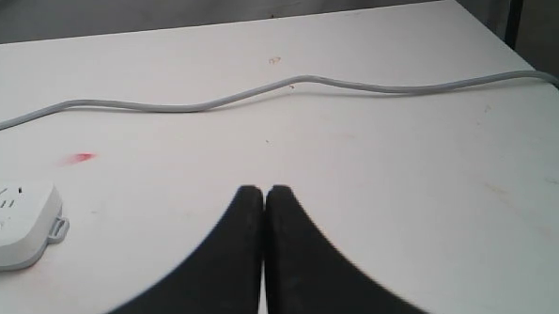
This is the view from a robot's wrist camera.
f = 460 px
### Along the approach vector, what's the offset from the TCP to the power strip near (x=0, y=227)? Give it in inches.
7.1

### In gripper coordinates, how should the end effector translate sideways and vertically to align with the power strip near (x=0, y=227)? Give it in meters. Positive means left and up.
[0.180, -0.117]

